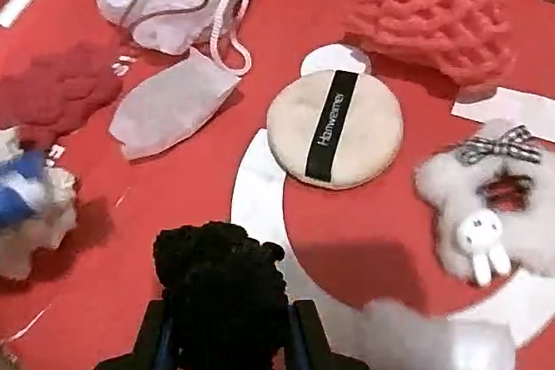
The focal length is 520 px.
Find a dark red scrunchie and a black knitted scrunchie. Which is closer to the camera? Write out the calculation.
Dark red scrunchie: at (57, 92), depth: about 24.1 cm
Black knitted scrunchie: at (224, 313), depth: about 10.4 cm
Depths: 10.4 < 24.1
Closer to the camera: black knitted scrunchie
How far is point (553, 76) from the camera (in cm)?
18.4
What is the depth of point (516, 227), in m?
0.145
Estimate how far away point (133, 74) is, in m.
0.270
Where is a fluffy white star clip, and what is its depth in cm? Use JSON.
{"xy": [499, 200], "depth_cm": 15.4}
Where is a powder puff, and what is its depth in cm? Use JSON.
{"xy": [336, 138], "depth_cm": 18.9}
